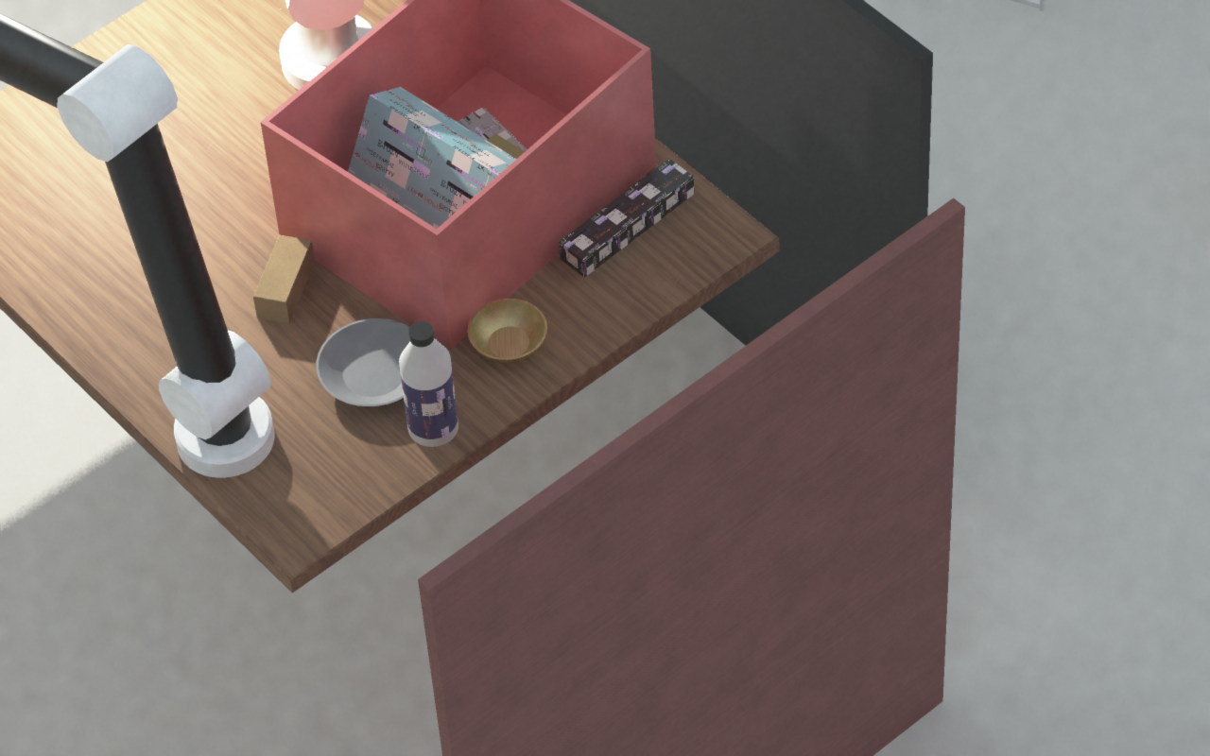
depth reading for the box at 626,217 - 4.87 m
3D distance between the bottle at 428,387 and the plate at 364,362 - 0.20 m
the bowl at 507,330 range from camera - 4.81 m
farther item, the surface at 678,137 vs the plate at 364,362 - the surface at 678,137
the bottle at 428,387 z-depth - 4.61 m
range to the surface at 366,662 - 5.39 m
the surface at 336,10 z-depth - 4.97 m
distance from camera to the surface at 1206,562 - 5.43 m
